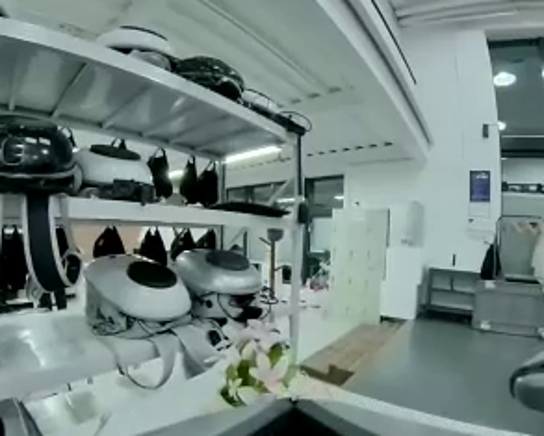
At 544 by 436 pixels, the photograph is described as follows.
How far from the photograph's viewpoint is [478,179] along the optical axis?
347.4 centimetres

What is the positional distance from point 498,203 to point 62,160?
4540 mm

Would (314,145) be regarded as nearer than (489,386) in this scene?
No

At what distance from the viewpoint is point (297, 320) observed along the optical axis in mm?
1393

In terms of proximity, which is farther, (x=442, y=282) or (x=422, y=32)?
(x=422, y=32)

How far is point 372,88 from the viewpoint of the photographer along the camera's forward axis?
2232 mm

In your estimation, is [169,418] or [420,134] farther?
[420,134]

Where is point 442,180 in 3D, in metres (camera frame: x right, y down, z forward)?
(2.506, -0.607, 3.762)

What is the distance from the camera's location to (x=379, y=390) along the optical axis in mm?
1767

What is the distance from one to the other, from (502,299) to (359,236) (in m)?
2.202

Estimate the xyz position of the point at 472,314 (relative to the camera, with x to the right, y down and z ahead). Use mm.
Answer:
(2700, 1243, 3104)

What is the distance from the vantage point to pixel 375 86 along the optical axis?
2184mm

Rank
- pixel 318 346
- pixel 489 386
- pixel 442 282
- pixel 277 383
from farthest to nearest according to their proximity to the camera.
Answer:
pixel 442 282
pixel 318 346
pixel 489 386
pixel 277 383

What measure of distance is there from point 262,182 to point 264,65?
3.236 m

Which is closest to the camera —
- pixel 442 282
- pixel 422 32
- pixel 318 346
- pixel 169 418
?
pixel 169 418

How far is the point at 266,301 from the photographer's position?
1.160 meters

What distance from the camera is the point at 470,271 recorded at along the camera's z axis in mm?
3364

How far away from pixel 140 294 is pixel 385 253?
373.2 cm

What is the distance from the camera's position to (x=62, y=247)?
632 mm

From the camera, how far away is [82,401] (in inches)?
38.25

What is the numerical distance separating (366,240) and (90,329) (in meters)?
3.859

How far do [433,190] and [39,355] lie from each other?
177.49 inches

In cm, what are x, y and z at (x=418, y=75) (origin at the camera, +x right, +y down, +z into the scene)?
(233.0, -239.9, 407.5)
